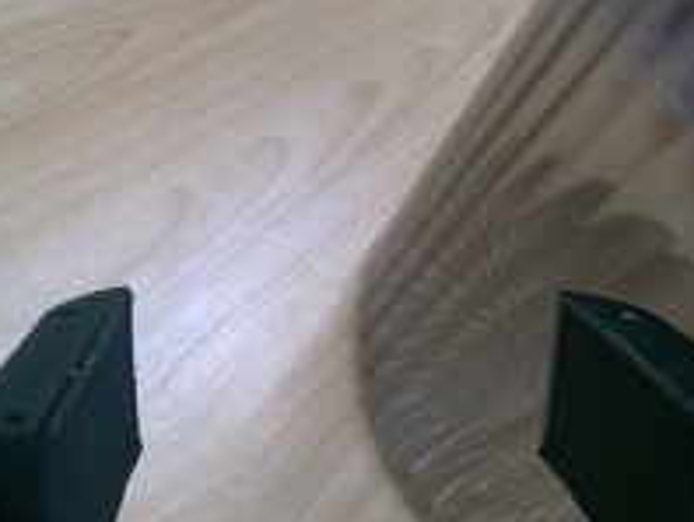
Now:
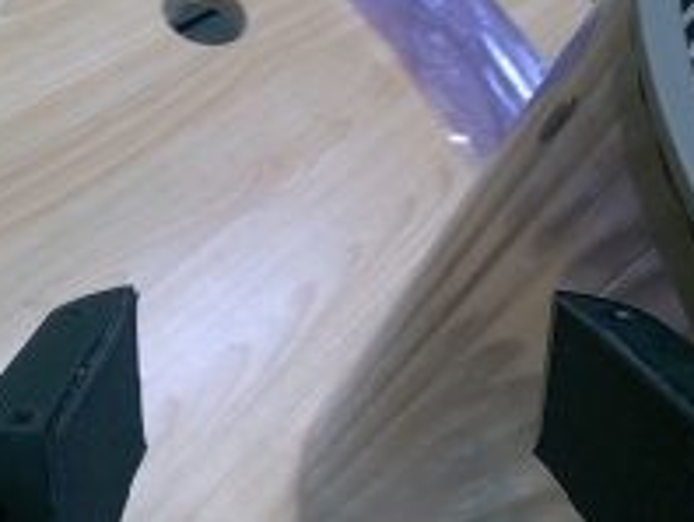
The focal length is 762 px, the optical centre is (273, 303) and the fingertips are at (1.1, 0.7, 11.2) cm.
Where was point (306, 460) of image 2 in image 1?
[363, 299]
